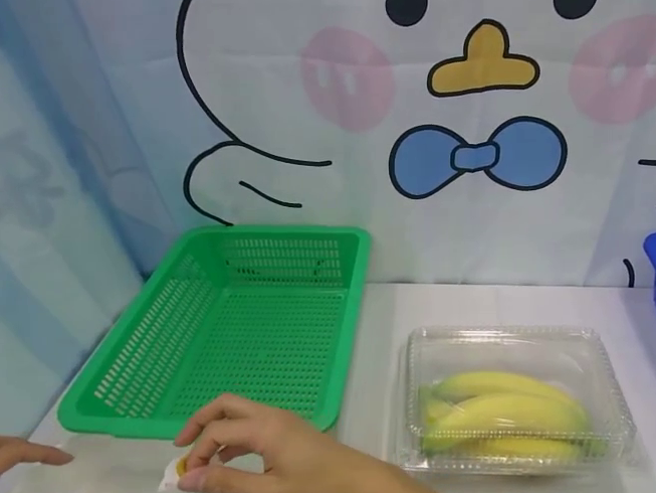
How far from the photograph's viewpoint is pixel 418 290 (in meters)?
0.708

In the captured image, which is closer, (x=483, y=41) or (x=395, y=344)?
(x=483, y=41)

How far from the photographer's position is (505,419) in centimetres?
44.4

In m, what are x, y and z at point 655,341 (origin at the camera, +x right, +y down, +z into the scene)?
(0.417, 0.132, 0.563)

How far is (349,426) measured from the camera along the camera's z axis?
53.2 cm

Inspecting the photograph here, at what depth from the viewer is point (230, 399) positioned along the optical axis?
388 mm

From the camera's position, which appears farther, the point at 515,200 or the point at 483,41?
the point at 515,200

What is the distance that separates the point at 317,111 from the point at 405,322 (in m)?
0.321

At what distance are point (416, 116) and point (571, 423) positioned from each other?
40.2 cm

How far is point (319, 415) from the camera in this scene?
0.433m

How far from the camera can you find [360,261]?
2.032ft

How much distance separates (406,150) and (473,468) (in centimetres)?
39.8

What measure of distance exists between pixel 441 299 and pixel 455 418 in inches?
10.85

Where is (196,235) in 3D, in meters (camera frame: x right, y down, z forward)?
(-0.176, -0.014, 0.698)

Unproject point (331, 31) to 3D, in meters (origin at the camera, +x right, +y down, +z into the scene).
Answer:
(0.006, -0.245, 0.535)

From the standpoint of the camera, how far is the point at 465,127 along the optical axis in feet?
1.885

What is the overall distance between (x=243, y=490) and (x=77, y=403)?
22.9 centimetres

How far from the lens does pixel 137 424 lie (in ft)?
1.745

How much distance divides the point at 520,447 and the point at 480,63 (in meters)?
0.444

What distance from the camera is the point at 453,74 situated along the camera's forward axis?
1.751 ft
